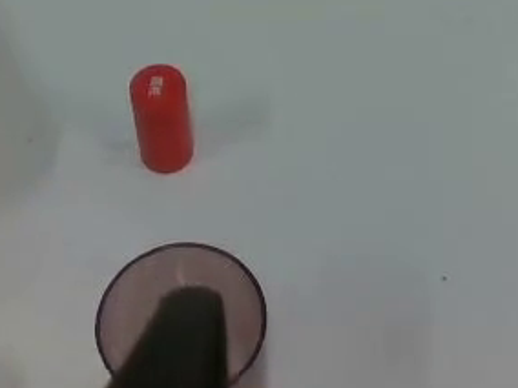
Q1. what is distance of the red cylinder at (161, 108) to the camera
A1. around 56.5 cm

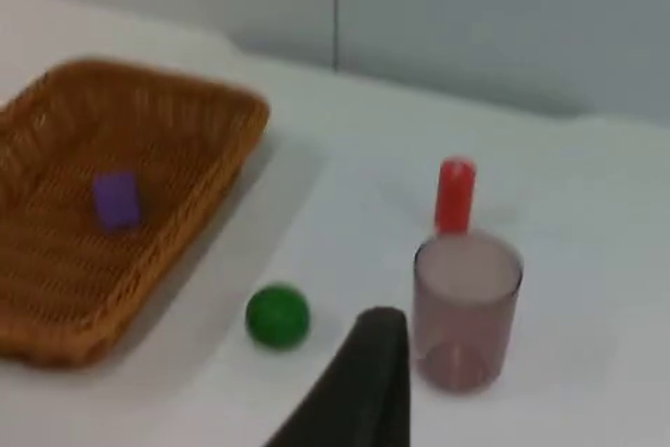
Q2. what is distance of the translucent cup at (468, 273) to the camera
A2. around 57.1 cm

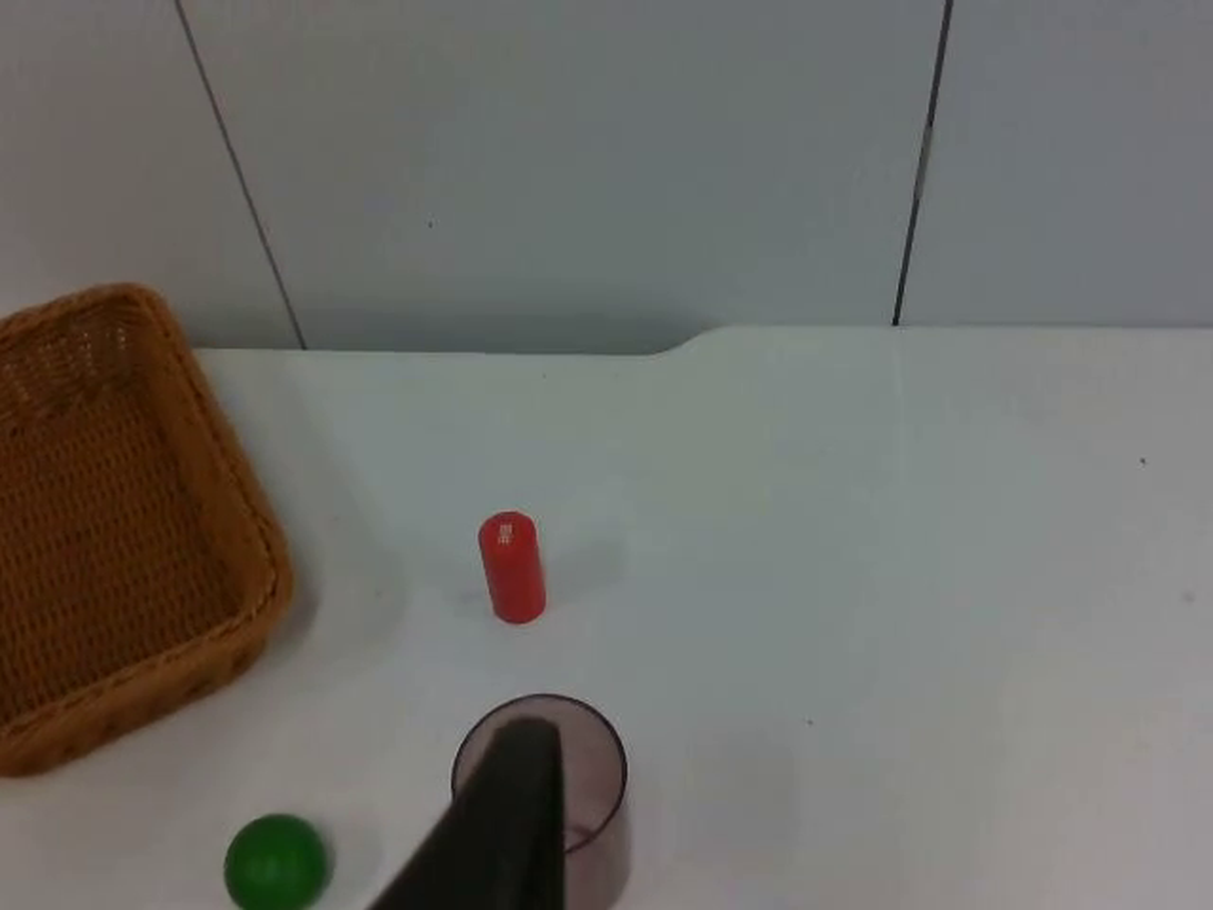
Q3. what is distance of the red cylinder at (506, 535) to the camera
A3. around 57.2 cm

